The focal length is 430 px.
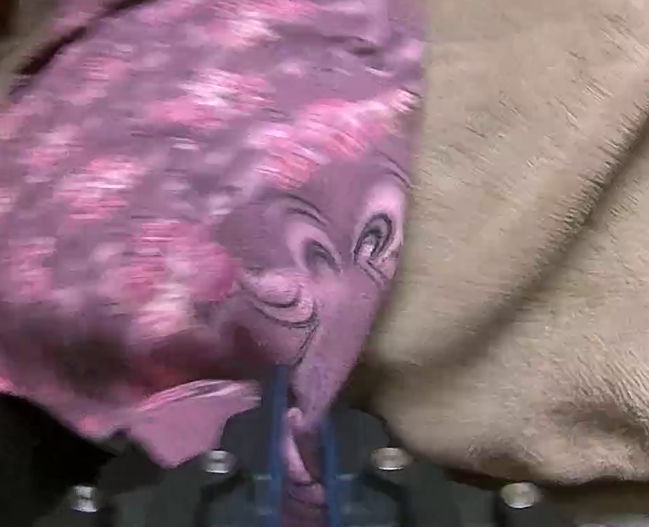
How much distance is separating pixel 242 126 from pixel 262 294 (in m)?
0.083

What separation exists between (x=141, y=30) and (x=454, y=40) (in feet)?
0.784

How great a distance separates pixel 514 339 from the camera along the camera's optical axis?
0.122 meters

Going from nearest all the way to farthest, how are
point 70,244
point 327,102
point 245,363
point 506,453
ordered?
point 506,453 < point 245,363 < point 327,102 < point 70,244

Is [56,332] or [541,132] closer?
[541,132]

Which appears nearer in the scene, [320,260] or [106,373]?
[320,260]

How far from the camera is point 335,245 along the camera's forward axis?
0.134m

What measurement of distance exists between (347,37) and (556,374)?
17.3 cm

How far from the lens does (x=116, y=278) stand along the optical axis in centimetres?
17.3

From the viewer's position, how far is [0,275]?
0.712 ft

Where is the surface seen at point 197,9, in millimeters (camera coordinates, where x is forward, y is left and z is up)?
(257, 88, 182)

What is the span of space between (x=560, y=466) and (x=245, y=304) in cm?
11.4

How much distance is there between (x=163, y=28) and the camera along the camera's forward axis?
264 millimetres

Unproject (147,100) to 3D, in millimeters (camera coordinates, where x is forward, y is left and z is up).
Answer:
(227, 105, 99)

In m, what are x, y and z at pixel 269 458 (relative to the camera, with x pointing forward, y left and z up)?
(0.084, 0.011, -0.041)

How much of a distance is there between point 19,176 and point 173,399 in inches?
9.21

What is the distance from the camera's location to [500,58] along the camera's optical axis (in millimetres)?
171

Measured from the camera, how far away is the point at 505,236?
0.430 feet

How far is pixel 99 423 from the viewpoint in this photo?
18.0 centimetres

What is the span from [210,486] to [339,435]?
3.4 centimetres

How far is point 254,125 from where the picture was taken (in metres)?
0.172

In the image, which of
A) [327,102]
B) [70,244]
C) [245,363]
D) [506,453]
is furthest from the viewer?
[70,244]

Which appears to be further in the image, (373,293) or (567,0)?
(567,0)
